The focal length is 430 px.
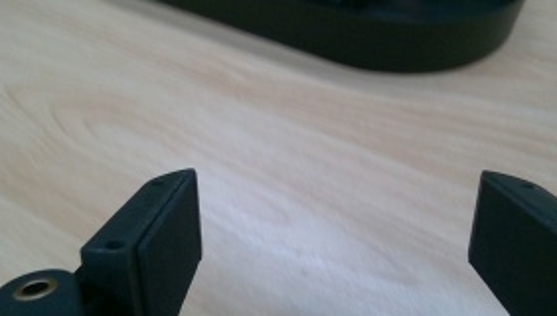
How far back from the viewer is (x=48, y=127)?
0.195m

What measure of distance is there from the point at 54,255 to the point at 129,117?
70mm

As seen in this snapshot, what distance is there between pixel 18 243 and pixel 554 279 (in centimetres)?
16.5

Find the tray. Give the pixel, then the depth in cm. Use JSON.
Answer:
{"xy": [417, 40], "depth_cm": 19.7}

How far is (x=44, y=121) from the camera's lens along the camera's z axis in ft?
0.647

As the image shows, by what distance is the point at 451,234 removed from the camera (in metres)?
0.152

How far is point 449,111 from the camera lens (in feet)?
0.640

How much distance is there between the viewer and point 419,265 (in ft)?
0.473

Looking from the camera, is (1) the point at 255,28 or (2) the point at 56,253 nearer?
(2) the point at 56,253

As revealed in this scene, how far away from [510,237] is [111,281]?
0.251 feet

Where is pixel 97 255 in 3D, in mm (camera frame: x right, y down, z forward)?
(-29, 16, 68)

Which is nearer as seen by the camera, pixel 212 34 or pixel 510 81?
pixel 510 81

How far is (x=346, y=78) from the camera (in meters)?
0.212

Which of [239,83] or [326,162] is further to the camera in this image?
[239,83]

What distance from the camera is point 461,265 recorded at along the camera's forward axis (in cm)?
14.4

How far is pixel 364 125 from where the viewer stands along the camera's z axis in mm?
190

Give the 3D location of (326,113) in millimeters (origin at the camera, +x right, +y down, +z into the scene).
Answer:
(22, -20, 196)

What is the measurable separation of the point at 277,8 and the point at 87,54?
101 millimetres
